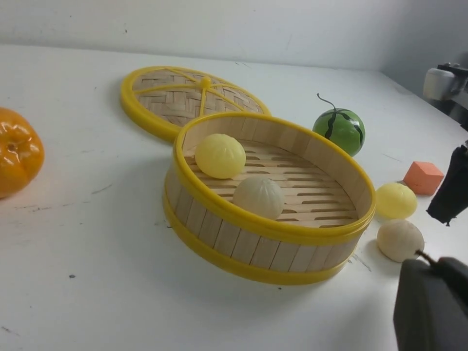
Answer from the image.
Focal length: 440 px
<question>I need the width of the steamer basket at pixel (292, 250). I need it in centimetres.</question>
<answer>It's about 19.1 cm across.</answer>
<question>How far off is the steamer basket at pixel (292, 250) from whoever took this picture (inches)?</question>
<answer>Its depth is about 15.2 in.</answer>
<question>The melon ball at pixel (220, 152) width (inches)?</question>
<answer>Roughly 2.1 in.</answer>
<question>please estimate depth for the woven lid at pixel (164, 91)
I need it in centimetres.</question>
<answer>Approximately 59.9 cm.</answer>
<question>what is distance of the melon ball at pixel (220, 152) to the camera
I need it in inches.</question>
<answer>18.0 in, roughly.</answer>
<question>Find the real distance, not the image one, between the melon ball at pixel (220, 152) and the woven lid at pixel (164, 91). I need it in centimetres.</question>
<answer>~19.0 cm</answer>
